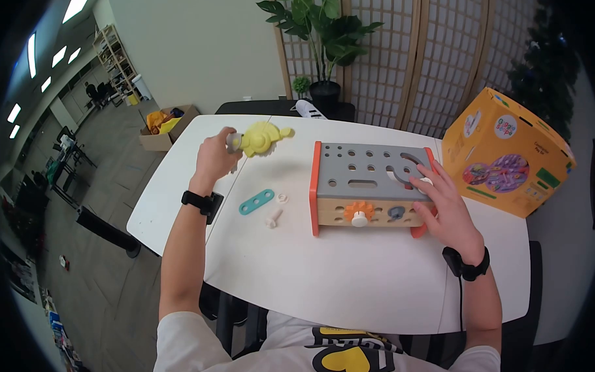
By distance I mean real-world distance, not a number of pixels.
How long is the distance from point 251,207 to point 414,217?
38.8 cm

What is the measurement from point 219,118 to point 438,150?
86.8 cm

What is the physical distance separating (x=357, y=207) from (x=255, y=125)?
0.909ft

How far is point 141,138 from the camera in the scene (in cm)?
153.9

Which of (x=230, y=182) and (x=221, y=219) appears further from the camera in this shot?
(x=230, y=182)

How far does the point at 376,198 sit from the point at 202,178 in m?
0.314

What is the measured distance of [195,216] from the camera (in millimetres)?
332

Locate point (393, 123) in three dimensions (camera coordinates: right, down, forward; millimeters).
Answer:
(664, -428, 1227)

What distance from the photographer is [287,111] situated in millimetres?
1123

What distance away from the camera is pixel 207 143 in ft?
1.228

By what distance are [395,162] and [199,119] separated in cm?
83.6

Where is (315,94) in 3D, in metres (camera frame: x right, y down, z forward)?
(0.108, -0.554, 1.119)

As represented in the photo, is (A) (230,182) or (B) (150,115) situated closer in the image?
(A) (230,182)

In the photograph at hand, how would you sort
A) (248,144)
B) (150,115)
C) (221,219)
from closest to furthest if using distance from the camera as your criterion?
(248,144), (221,219), (150,115)

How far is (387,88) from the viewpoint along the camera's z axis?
1053mm

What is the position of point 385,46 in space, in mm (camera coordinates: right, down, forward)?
(479, -767, 825)

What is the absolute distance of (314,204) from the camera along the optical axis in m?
0.343

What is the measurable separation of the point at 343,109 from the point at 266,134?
0.960m

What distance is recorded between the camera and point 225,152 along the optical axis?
15.15 inches

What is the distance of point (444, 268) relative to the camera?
344mm

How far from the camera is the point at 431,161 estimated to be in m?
0.329

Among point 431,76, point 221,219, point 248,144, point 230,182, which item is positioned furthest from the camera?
point 431,76
